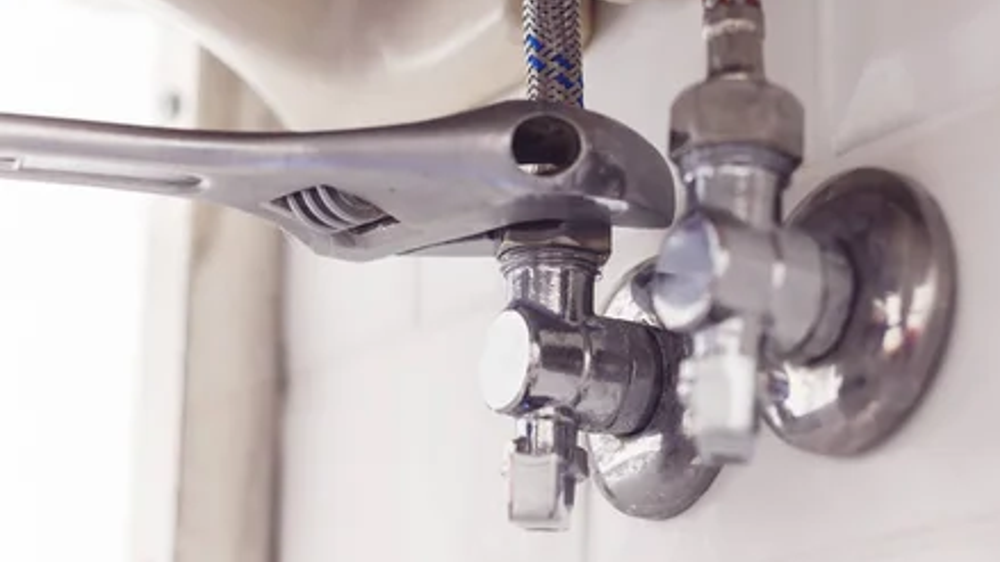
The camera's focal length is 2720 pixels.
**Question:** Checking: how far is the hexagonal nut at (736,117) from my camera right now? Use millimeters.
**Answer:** It's roughly 489 mm from the lens.

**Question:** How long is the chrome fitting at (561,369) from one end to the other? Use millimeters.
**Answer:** About 60 mm, I think.

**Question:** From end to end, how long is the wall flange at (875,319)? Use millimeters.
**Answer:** I'd guess 55 mm.

